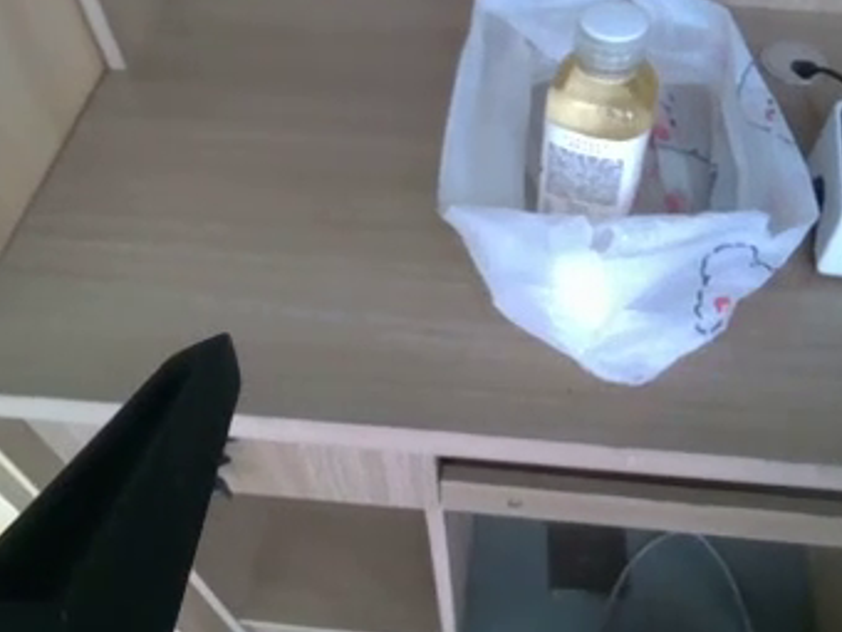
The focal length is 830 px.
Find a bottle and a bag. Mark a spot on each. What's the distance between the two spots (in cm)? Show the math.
Bottle: at (605, 83), depth ≈ 45.6 cm
Bag: at (622, 288), depth ≈ 45.8 cm
Difference across the image ≈ 11.4 cm
Depth difference = 45.8 - 45.6 = 0.2 cm
Straight-line distance = √(difference across the image² + depth difference²) = √(11.4² + 0.2²) = 11.4 cm
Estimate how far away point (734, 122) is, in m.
0.586
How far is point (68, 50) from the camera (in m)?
0.648
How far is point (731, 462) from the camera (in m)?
0.501
